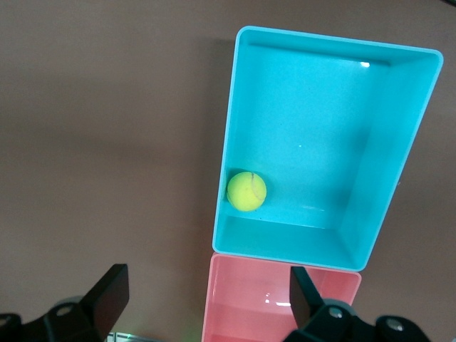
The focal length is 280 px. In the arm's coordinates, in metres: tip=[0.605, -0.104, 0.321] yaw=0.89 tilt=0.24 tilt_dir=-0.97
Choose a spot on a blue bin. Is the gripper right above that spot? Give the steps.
Blue bin: at (399, 142)
Spot straight below the gripper: (234, 144)
Error right in the image ~ 0.224 m
Error up in the image ~ 0.022 m
Image right, in the arm's axes = (cos(yaw), sin(yaw)) = (cos(0.89), sin(0.89)) = (0.629, 0.777)
Image up, in the arm's axes = (-sin(yaw), cos(yaw)) = (-0.777, 0.629)
Move = error right * image right + error up * image up = 0.224 * (0.629, 0.777) + 0.022 * (-0.777, 0.629) = (0.124, 0.188) m
Target = tip + move = (0.605, -0.104) + (0.124, 0.188) = (0.729, 0.084) m
Distance to move = sqrt(0.124**2 + 0.188**2) = 0.225 m
Lined up (within 0.02 m)? 0.225 >= 0.02, so no
